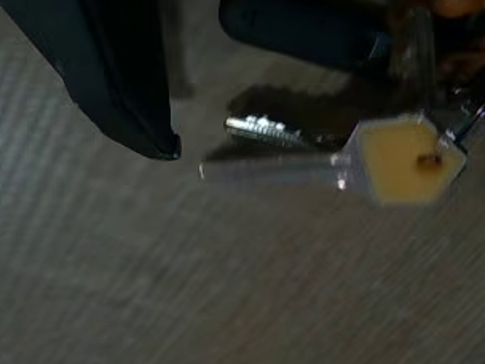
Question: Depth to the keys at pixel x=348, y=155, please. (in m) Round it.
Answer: 0.12

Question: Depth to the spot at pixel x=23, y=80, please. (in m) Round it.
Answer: 0.12

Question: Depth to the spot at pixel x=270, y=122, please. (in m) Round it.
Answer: 0.13

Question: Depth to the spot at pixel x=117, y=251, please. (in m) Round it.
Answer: 0.14

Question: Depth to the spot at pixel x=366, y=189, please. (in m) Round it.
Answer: 0.12

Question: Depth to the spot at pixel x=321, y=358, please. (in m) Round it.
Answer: 0.17

